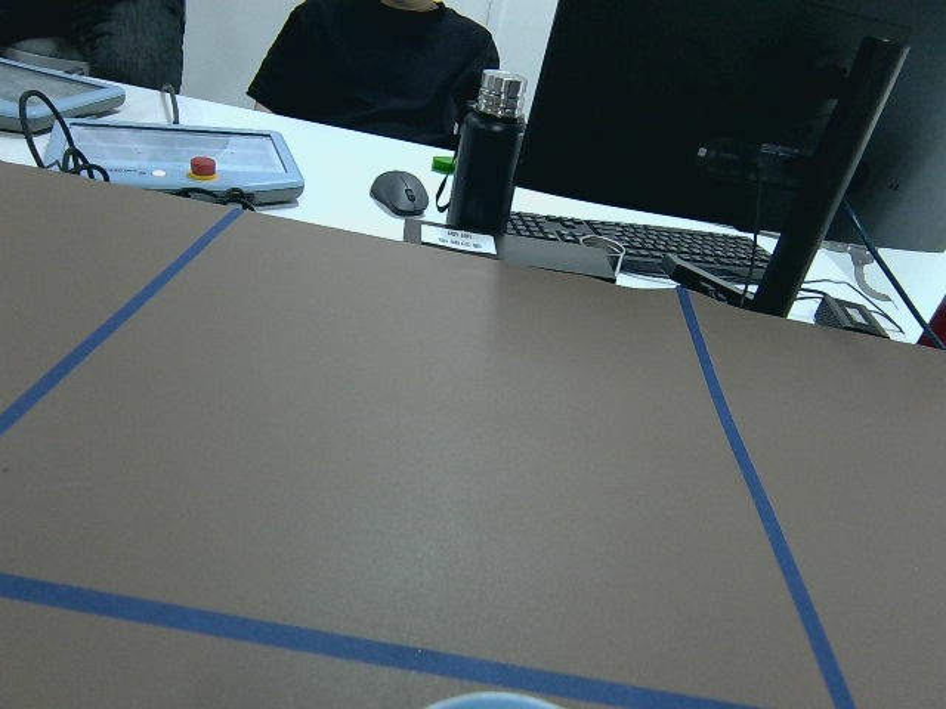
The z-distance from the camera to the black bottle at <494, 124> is 69cm.
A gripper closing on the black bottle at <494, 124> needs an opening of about 6cm.
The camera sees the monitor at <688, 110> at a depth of 65cm.
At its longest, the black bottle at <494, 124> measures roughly 16cm.
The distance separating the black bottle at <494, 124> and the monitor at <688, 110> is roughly 19cm.
